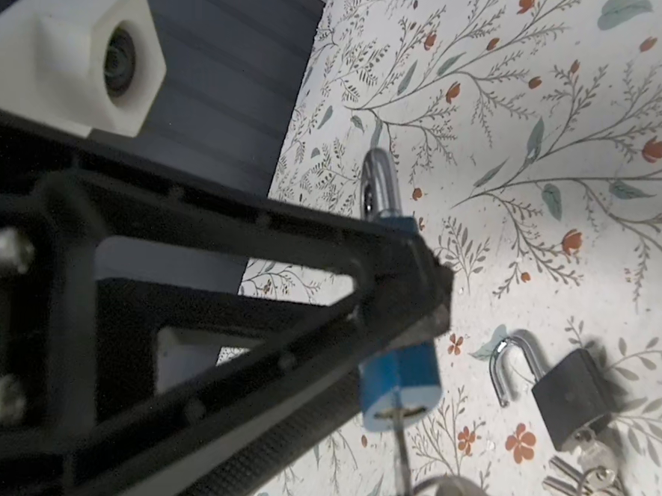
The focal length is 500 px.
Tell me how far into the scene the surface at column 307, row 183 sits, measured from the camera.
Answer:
55cm
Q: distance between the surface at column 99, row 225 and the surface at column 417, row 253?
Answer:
6cm
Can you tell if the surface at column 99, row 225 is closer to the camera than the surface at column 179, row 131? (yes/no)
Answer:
yes
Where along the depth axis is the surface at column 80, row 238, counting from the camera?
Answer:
9cm
